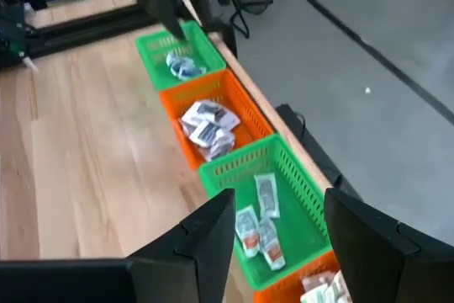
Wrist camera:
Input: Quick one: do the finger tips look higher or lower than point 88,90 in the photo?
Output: lower
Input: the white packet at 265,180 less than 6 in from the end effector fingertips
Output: no
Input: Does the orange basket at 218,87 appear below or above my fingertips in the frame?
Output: above
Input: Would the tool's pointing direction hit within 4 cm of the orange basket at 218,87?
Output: no
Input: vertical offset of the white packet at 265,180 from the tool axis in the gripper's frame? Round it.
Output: down 11 cm
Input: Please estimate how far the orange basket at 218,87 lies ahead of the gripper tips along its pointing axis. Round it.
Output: 35 cm
